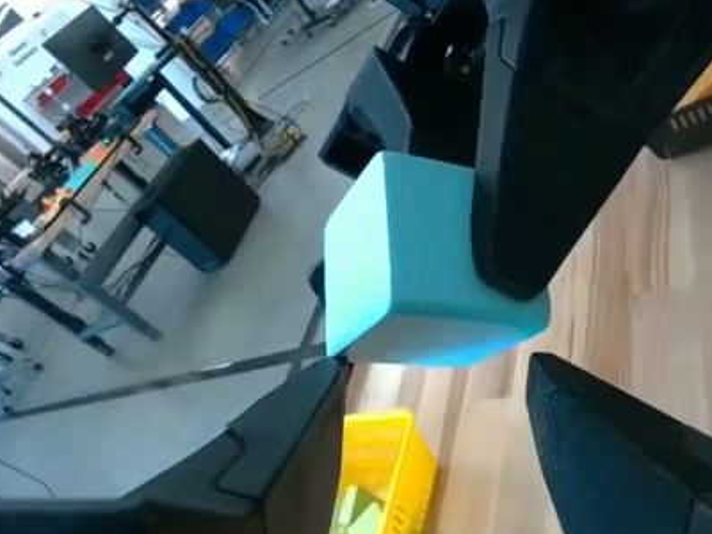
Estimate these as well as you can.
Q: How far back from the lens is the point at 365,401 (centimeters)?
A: The depth is 54.5 centimeters.
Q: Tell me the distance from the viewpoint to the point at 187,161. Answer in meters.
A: It's about 4.086 meters away.
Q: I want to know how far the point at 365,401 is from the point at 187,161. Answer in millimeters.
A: Just about 3826 millimeters.
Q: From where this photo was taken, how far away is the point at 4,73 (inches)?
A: Roughly 182.2 inches.
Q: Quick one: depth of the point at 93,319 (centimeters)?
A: It's about 432.4 centimeters away.
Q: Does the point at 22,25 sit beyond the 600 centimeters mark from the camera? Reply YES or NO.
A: NO.
